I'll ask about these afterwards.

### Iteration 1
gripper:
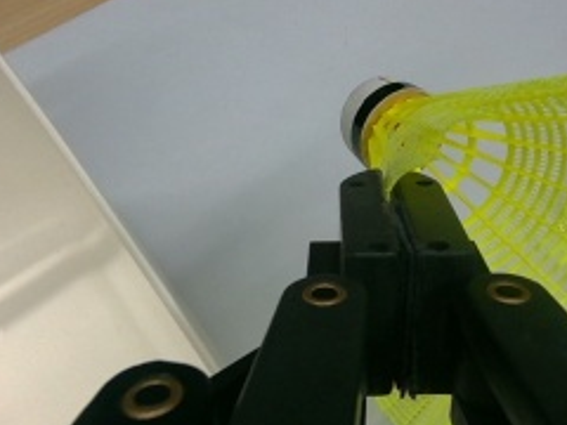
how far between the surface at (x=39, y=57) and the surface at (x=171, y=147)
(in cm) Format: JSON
{"result_cm": 10.8}
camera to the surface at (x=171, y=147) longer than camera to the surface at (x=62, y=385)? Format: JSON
{"result": true}
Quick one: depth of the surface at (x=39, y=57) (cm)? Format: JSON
{"result_cm": 34.2}
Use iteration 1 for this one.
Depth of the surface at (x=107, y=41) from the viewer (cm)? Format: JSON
{"result_cm": 34.6}

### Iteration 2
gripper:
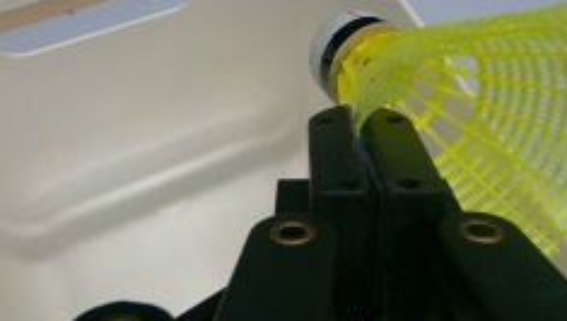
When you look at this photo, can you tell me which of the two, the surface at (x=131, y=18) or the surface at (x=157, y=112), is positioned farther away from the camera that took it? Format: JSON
{"result": "surface at (x=131, y=18)"}
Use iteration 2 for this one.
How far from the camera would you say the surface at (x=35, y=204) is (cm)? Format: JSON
{"result_cm": 28.0}
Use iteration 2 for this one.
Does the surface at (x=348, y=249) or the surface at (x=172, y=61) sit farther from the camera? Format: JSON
{"result": "surface at (x=172, y=61)"}
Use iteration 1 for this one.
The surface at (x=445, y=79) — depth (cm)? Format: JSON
{"result_cm": 32.5}
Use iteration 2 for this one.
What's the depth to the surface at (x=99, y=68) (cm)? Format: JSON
{"result_cm": 24.5}
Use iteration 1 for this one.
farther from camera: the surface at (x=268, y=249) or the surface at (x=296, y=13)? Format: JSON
{"result": "surface at (x=296, y=13)"}
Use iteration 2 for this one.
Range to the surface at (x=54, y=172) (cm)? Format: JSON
{"result_cm": 28.0}
